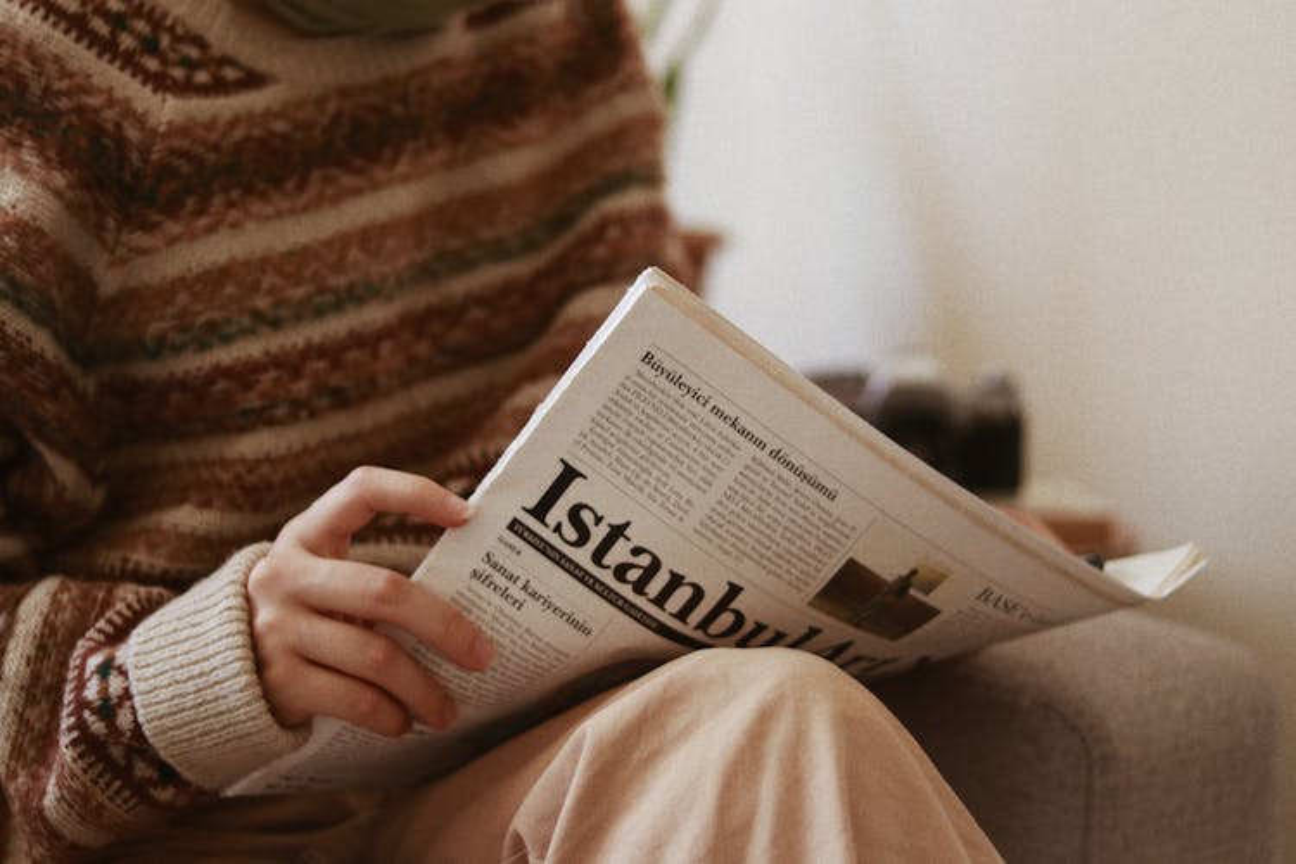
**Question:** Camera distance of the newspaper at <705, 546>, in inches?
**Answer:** 27.9 in

